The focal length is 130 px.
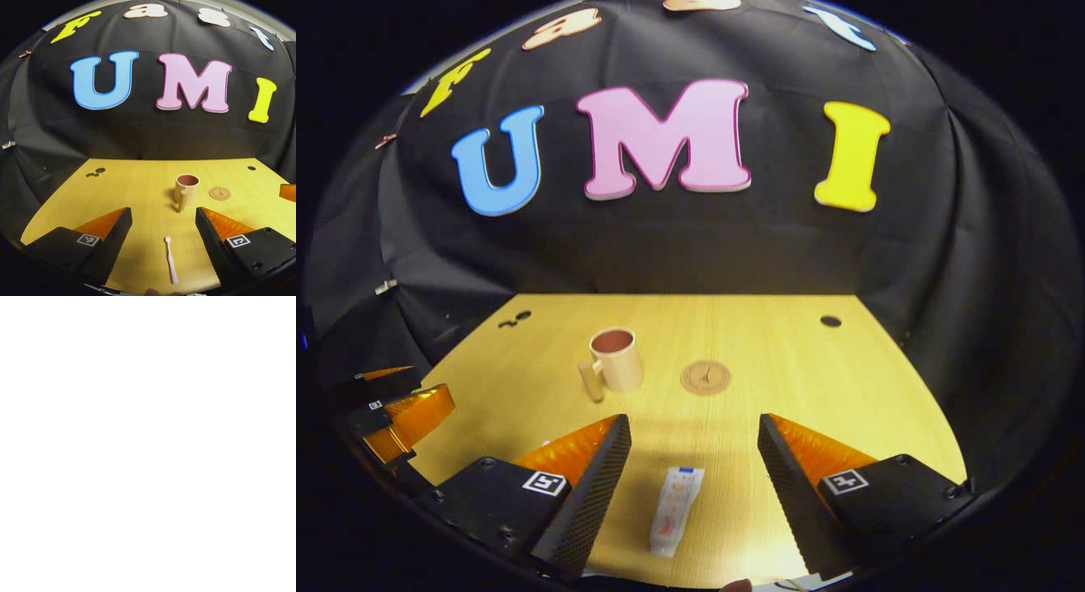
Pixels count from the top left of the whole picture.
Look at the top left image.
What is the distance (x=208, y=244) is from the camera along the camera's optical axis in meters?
0.073

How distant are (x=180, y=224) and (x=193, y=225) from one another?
0.039m

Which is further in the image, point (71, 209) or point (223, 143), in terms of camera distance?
point (223, 143)

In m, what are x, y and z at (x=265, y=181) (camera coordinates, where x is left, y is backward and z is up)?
(-0.583, -0.444, -0.191)

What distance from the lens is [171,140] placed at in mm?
636

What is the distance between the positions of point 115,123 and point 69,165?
1.337ft

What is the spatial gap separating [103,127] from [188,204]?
20.47 inches

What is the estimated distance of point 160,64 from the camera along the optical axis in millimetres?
436

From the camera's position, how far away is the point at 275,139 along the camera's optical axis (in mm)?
570

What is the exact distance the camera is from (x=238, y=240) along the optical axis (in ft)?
0.169

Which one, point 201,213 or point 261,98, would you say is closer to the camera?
point 201,213

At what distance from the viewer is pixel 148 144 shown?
65.7 centimetres

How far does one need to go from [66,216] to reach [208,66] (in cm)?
85.4

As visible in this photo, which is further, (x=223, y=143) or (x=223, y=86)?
(x=223, y=143)

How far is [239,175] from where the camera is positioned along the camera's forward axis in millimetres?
528

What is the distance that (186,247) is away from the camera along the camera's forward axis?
9.13 inches

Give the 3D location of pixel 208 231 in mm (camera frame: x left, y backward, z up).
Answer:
(-49, -82, -82)
